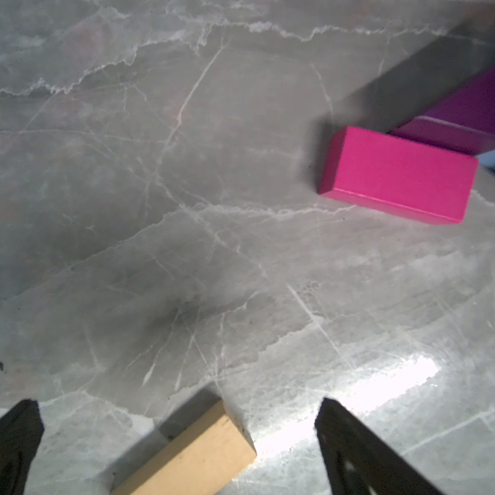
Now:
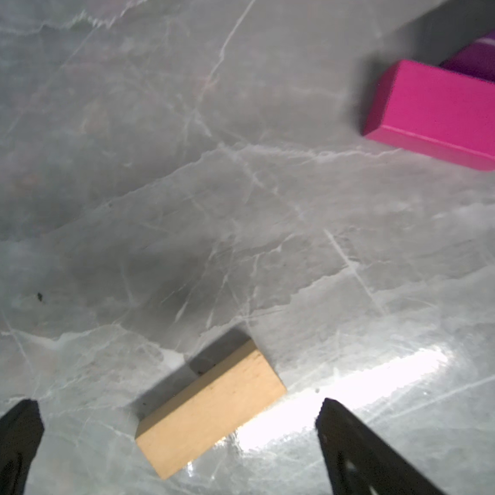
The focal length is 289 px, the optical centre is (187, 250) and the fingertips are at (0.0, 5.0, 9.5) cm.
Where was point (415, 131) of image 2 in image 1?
[366, 194]
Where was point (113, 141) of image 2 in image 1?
[74, 205]
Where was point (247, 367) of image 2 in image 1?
[216, 434]
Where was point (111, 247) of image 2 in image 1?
[74, 311]
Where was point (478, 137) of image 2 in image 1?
[425, 197]
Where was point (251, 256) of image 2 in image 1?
[217, 315]
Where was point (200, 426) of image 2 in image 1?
out of view
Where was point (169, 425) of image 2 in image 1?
out of view
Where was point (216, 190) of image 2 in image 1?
[179, 250]
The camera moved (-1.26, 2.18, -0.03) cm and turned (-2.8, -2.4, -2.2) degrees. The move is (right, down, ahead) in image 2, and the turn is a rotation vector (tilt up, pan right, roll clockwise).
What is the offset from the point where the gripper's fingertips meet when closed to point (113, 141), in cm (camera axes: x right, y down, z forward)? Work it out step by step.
In image 1: (74, 205)
Lens distortion: small, but non-square pixels can throw off triangulation
Depth ≈ 15.1 cm
Right of the camera ≈ -3.9 cm
Down from the camera ≈ -5.3 cm
From the fingertips = (right, down, depth) − fingertips = (-3.9, -5.3, 15.1) − (0.0, 5.0, 9.5) = (-3.9, -10.3, 5.6) cm
Between the fingers? no
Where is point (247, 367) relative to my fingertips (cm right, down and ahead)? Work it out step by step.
In image 1: (216, 434)
Lens distortion: small, but non-square pixels can throw off triangulation
Depth ≈ 13.9 cm
Right of the camera ≈ 2.9 cm
Down from the camera ≈ 5.3 cm
From the fingertips = (right, down, depth) − fingertips = (2.9, 5.3, 13.9) − (0.0, 5.0, 9.5) = (2.9, 0.3, 4.4) cm
Between the fingers? no
